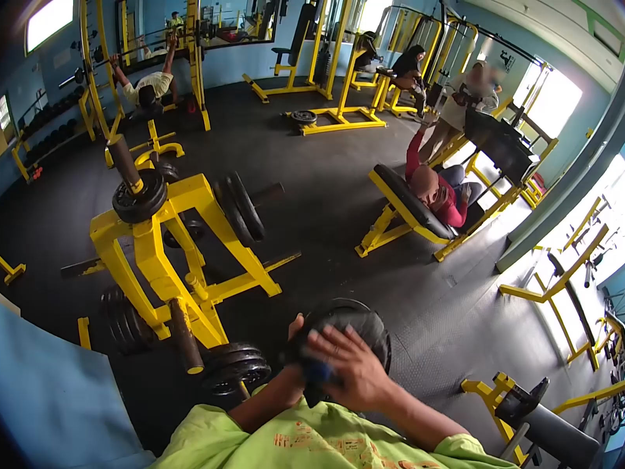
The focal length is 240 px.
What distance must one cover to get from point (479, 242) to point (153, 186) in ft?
7.97

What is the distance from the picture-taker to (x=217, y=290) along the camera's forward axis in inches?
42.85

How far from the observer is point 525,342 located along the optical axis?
139.0 cm

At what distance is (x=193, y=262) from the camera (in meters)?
1.14

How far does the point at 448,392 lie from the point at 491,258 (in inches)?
54.52

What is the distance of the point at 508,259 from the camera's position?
1879 mm

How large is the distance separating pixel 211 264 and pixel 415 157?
5.306 ft

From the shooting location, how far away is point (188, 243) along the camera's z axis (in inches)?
42.68

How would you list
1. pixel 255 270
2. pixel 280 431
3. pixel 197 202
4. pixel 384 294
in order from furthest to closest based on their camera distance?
pixel 384 294, pixel 255 270, pixel 197 202, pixel 280 431

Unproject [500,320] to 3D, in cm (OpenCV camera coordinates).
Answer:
(160.4, 73.5, 149.8)

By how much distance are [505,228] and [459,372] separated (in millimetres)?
1879

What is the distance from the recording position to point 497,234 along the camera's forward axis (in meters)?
2.07

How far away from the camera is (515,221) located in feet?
7.67

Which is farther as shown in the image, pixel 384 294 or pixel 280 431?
pixel 384 294

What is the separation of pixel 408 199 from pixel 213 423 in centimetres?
120.9

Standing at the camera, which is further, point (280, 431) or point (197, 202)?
point (197, 202)

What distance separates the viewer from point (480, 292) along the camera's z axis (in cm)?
167.8

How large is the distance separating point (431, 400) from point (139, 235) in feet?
5.77

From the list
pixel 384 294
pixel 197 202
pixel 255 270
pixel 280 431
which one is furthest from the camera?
pixel 384 294

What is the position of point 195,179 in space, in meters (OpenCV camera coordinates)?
(-0.315, -0.146, 0.583)

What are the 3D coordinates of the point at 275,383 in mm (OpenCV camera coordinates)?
(-66, 252, 349)

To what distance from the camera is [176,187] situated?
21.92 inches
